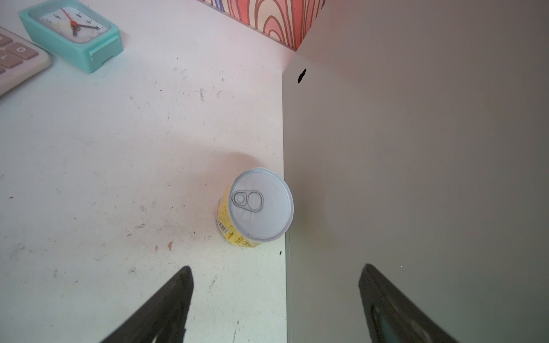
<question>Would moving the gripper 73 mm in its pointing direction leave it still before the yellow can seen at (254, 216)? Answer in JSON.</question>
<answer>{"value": true}</answer>
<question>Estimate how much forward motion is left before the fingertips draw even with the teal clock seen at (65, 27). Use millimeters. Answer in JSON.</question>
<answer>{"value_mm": 194}</answer>
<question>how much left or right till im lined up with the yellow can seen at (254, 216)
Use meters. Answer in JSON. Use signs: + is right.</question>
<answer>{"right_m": -0.020}</answer>
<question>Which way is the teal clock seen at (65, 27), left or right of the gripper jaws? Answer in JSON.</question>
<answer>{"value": "left"}</answer>
